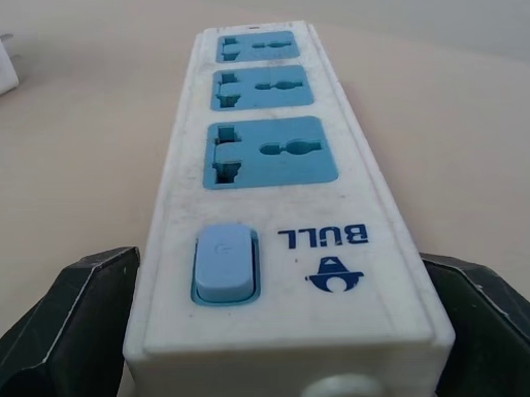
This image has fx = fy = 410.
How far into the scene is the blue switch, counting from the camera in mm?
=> 72 millimetres.
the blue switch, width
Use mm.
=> 11 millimetres.
